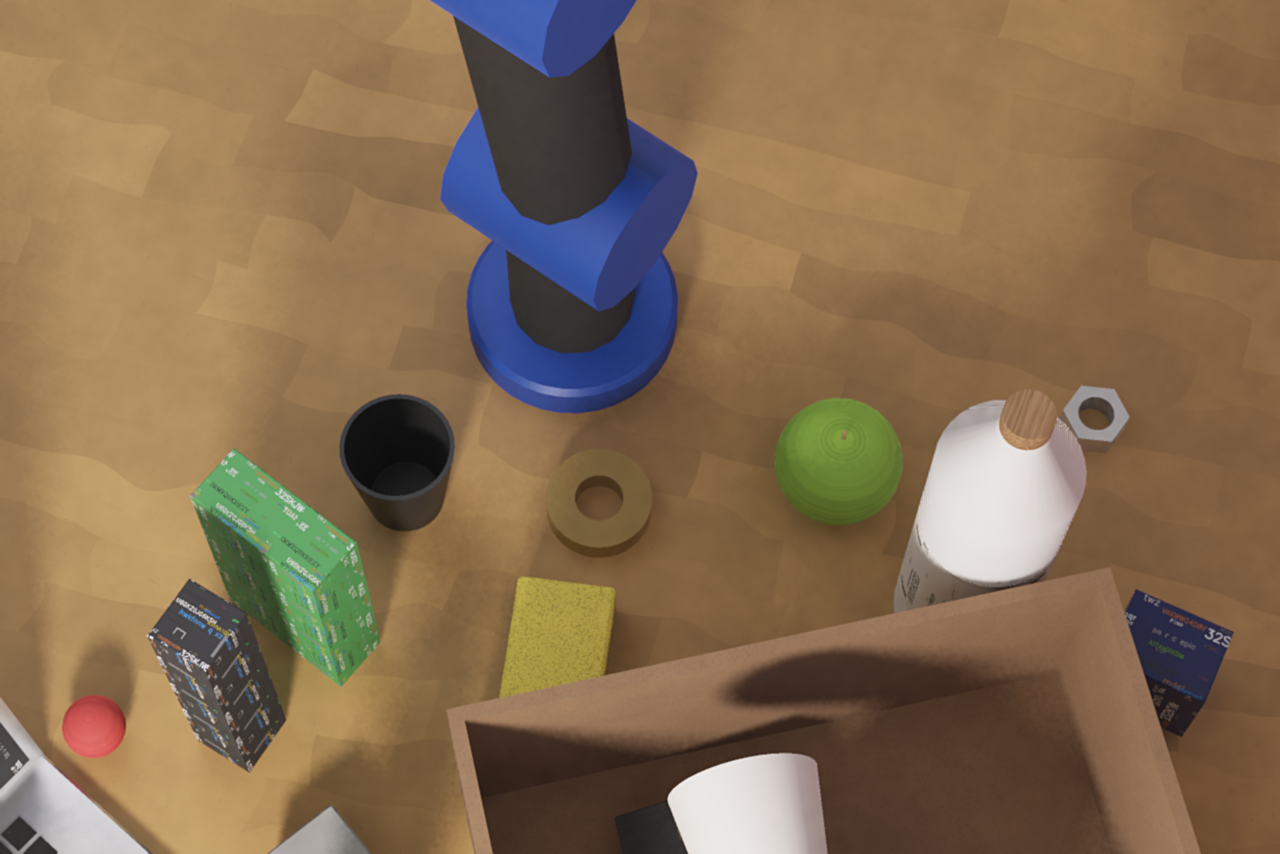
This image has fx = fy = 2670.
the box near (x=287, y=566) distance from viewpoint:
156 centimeters
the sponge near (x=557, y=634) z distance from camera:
170 centimeters
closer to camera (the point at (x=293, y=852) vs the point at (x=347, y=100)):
the point at (x=293, y=852)
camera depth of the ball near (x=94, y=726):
167 centimeters
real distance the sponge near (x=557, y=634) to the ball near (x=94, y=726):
30 centimeters
